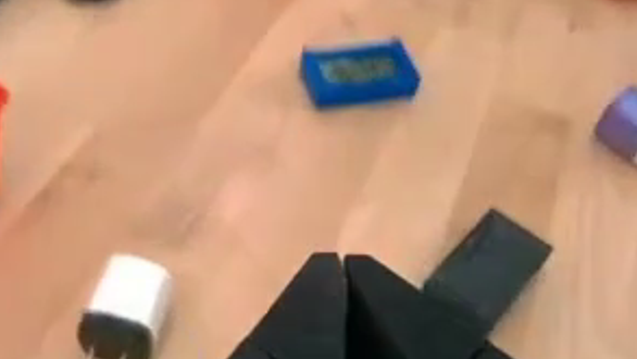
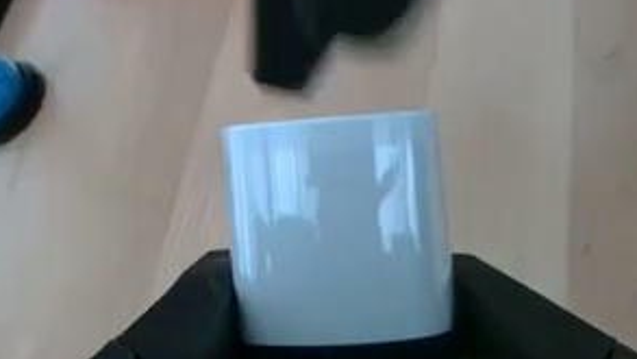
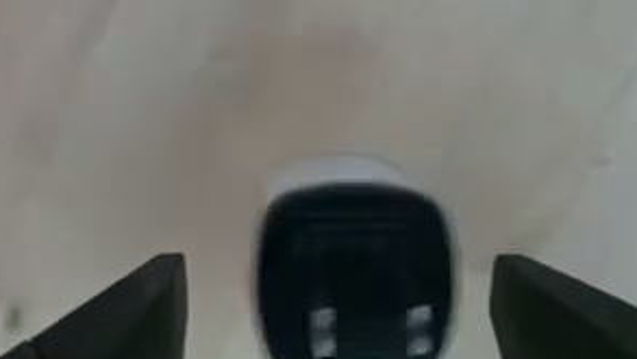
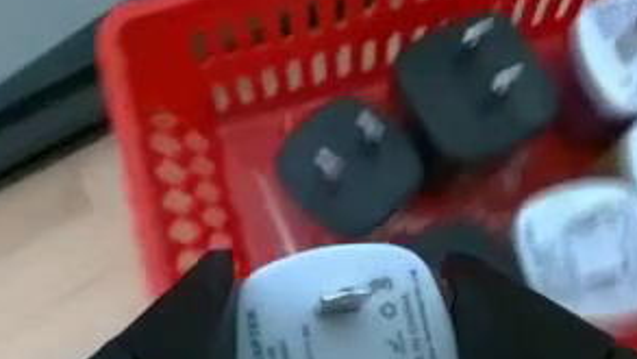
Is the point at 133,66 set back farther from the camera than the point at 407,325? yes
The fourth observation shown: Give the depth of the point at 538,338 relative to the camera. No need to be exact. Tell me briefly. Depth: 8 centimeters.
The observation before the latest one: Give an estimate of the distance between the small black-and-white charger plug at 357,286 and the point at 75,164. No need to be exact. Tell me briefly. ~6 centimeters
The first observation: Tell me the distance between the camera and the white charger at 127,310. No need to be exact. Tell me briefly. That's 27 centimeters.
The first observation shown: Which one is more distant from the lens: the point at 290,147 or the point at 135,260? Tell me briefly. It's the point at 290,147.
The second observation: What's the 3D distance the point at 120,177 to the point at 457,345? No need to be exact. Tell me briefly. ~22 centimeters
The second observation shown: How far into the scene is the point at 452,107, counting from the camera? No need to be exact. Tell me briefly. The point at 452,107 sits about 24 centimeters away.
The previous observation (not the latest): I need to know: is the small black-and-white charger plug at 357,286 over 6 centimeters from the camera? yes
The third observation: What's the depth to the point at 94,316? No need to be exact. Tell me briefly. 8 centimeters from the camera.
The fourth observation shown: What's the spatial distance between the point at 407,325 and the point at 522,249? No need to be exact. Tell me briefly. Estimated: 7 centimeters.
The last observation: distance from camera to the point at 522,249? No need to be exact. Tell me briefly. The point at 522,249 sits about 15 centimeters away.
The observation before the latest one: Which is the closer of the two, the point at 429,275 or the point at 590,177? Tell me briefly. Going with the point at 429,275.
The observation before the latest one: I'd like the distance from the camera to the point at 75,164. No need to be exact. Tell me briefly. The camera is 13 centimeters from the point at 75,164.
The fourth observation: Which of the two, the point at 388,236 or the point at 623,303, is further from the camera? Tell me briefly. That's the point at 388,236.
